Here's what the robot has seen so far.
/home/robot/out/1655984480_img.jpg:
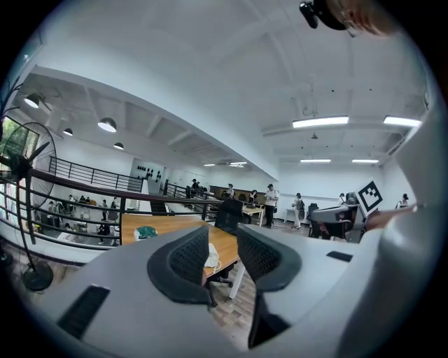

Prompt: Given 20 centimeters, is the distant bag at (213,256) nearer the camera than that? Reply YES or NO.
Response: NO

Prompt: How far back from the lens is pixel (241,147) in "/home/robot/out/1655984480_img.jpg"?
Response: 261 centimeters

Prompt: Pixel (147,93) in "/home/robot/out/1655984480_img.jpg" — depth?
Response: 100 centimeters

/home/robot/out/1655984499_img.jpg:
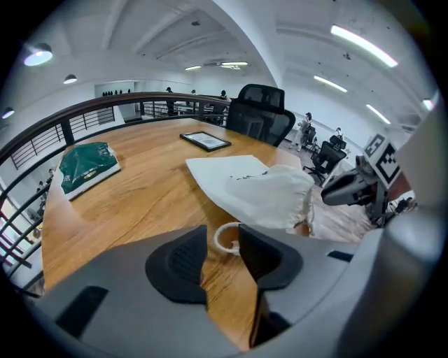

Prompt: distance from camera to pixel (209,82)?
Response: 462 centimeters

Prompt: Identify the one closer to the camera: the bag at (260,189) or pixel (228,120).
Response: The bag at (260,189)

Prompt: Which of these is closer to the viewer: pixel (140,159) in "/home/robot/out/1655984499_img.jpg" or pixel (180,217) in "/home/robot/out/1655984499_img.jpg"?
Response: Pixel (180,217) in "/home/robot/out/1655984499_img.jpg"

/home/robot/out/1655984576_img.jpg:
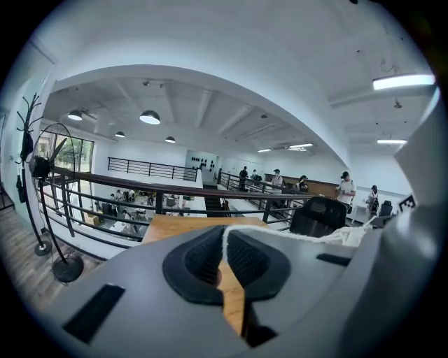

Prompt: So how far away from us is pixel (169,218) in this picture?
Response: 76 centimeters

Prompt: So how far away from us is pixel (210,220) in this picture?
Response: 86 centimeters

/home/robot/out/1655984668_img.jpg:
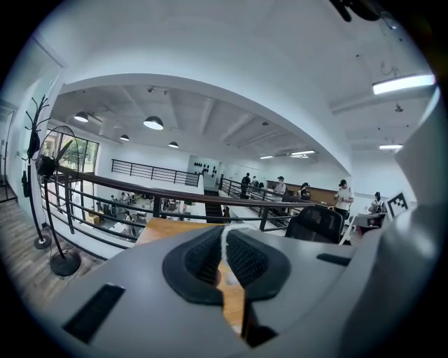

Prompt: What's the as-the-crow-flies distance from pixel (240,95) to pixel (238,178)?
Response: 586 centimeters

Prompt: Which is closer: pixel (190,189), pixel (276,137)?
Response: Pixel (276,137)

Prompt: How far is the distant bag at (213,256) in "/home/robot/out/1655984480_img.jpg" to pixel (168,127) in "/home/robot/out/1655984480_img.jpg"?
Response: 521 centimeters

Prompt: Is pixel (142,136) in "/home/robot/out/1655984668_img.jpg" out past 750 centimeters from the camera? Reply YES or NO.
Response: NO

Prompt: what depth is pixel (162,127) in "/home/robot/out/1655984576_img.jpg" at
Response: 498 centimeters

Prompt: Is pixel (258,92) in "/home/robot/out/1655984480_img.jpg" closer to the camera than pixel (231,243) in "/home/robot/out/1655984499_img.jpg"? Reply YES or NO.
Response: NO

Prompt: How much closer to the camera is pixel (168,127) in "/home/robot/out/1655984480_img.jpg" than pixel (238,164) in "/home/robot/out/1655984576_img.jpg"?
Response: 269 centimeters

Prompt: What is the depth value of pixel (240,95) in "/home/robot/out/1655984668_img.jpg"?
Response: 101 centimeters

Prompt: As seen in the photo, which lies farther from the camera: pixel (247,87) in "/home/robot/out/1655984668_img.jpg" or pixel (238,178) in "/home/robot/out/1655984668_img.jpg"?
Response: Pixel (238,178) in "/home/robot/out/1655984668_img.jpg"

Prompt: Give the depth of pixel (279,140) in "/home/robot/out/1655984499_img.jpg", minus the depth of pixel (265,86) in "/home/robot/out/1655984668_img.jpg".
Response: -47 centimeters

